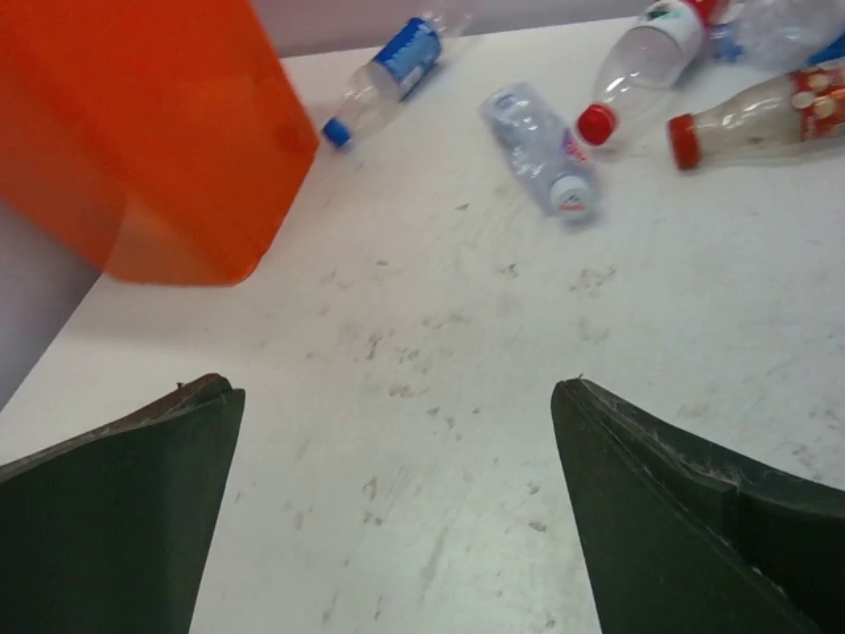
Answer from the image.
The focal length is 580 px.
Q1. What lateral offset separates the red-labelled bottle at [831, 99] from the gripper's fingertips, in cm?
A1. That's 30.5 cm right.

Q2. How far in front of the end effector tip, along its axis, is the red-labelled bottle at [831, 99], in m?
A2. 0.292 m in the pointing direction.

